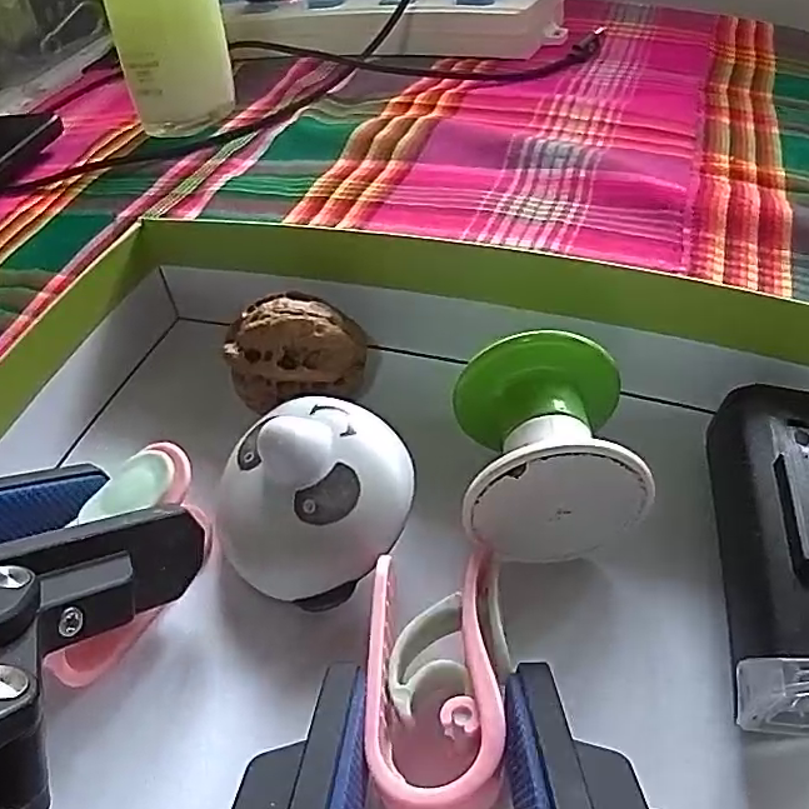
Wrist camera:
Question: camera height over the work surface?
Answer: 124 mm

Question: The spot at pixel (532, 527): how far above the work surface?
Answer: 15 mm

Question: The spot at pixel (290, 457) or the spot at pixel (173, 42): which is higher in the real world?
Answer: the spot at pixel (173, 42)

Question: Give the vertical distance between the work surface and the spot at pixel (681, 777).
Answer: 0 mm

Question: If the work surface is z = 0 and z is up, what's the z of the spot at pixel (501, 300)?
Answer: 22 mm

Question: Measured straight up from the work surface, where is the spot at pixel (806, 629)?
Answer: 20 mm

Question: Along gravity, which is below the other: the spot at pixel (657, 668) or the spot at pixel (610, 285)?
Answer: the spot at pixel (657, 668)

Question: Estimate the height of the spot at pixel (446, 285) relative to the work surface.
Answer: 24 mm

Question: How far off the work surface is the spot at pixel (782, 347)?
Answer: 24 mm

